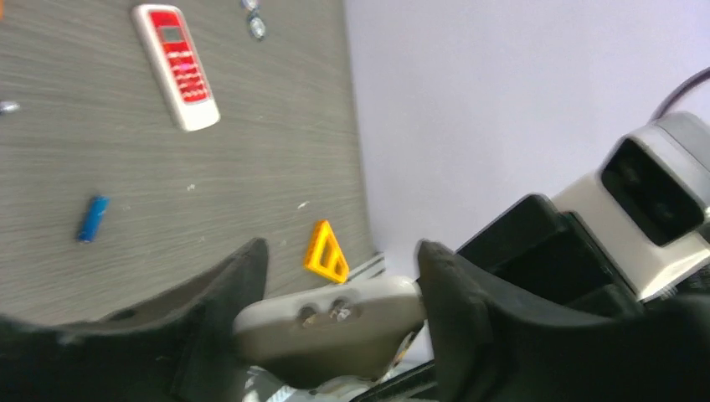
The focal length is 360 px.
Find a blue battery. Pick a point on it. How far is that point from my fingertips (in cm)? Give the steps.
Where the fingertips would meet: at (347, 246), depth ≈ 14.9 cm
Blue battery: at (100, 203), depth ≈ 31.6 cm
Forward = object depth - fingertip depth = 31.6 - 14.9 = 16.7 cm
Right of the fingertips ≈ -22.2 cm
Down from the fingertips ≈ -1.7 cm
Distance = √(forward² + right² + down²) = √(16.7² + (-22.2)² + (-1.7)²) = 27.8 cm
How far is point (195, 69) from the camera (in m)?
0.41
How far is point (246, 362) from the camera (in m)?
0.10
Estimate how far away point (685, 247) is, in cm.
14.6
